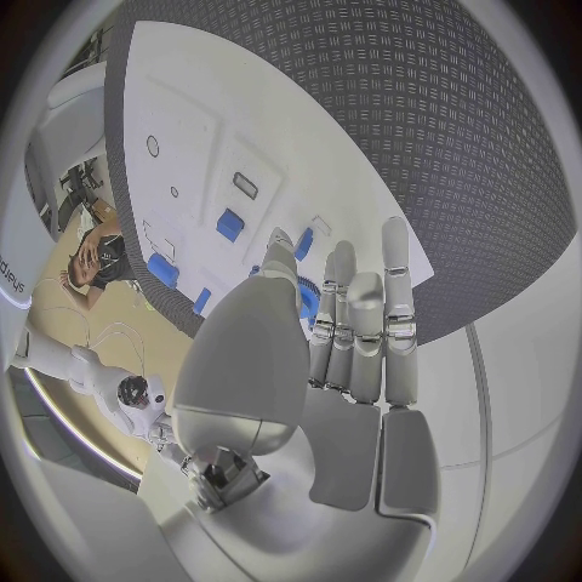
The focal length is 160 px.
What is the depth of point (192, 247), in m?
0.21
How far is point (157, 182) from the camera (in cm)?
14.5
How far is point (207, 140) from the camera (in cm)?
10.7
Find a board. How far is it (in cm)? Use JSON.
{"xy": [194, 135], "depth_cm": 10.5}
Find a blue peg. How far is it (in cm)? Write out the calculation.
Position in the image: (232, 223)
Edge pixels: (219, 217), (239, 232)
Size in pixels = sqrt((239 - 219)^2 + (232 - 217)^2) = 25 px
Actual size: about 2.3 cm
Depth = focal length * actual size / size in pixels = 160 * 2.3 / 25 = 14.7 cm
